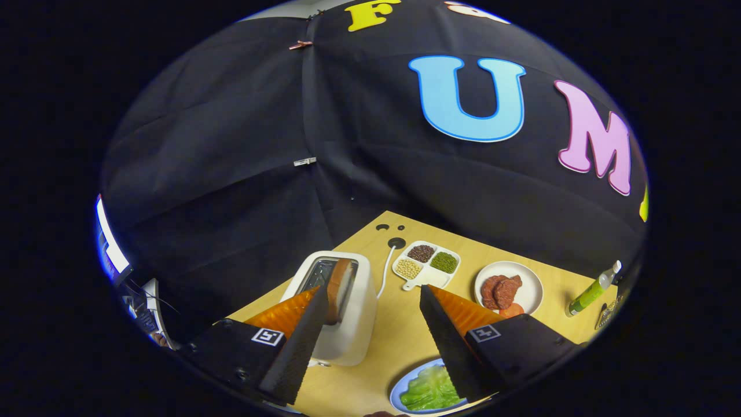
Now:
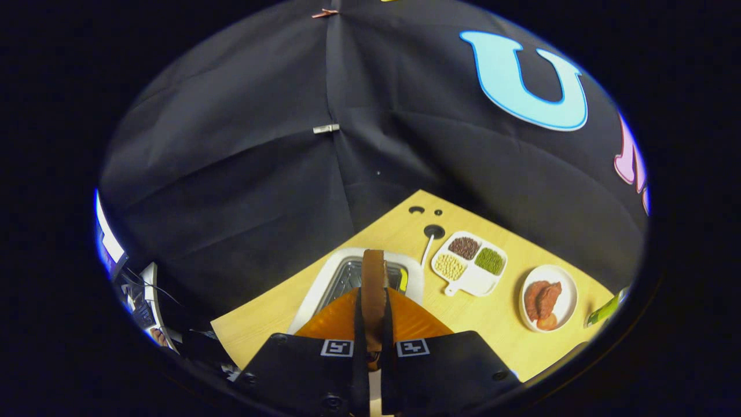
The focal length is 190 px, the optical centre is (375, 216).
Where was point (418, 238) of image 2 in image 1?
[382, 249]
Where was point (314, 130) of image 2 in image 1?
[294, 163]
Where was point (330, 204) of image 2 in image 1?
[312, 228]
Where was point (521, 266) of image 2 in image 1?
[476, 265]
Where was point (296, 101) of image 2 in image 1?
[277, 138]
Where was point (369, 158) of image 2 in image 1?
[342, 185]
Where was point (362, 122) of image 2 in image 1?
[334, 154]
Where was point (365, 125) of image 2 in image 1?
[337, 158]
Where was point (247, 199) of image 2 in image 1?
[240, 224]
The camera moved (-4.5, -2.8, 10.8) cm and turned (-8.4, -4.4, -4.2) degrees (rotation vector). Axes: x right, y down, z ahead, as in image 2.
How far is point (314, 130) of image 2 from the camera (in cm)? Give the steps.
In image 1: (294, 163)
Lens distortion: too large to triangulate
Estimated depth ~ 59.8 cm
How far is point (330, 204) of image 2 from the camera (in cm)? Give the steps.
In image 1: (312, 228)
Lens distortion: small
With the camera's turn undone = (312, 228) rotated by (8.4, 4.4, 4.2) degrees = (328, 196)
Disparity in y = 196 - 204 = -8 px, too small to triangulate
Estimated depth ~ 81.4 cm
